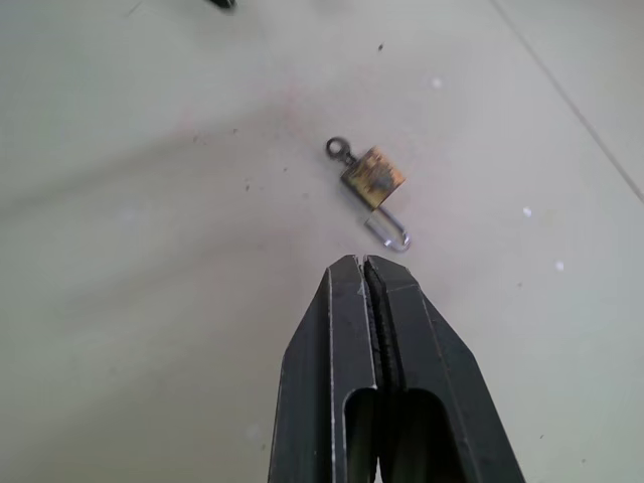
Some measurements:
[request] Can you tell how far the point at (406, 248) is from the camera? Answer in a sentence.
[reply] The range from the camera to the point at (406, 248) is 7.4 inches.
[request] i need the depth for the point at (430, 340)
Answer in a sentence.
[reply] In camera coordinates, the point at (430, 340) has a depth of 2.6 inches.
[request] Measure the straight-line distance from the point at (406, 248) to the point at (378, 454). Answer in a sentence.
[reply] The real-world distance between the point at (406, 248) and the point at (378, 454) is approximately 5.1 inches.
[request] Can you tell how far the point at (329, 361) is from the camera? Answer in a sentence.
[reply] Seen from the camera, the point at (329, 361) lies at a depth of 2.4 inches.
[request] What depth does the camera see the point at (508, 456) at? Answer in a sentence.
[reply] The distance from the camera to the point at (508, 456) is 2.1 inches.
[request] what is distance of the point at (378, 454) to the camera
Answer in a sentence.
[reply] From the lens, the point at (378, 454) is about 2.6 inches away.
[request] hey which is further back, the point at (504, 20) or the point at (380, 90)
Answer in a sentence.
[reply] Out of the point at (504, 20) and the point at (380, 90), the one further from the camera is the point at (504, 20).
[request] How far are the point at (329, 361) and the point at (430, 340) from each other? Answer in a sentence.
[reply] The point at (430, 340) lies at a distance from the point at (329, 361) of about 0.7 inches.
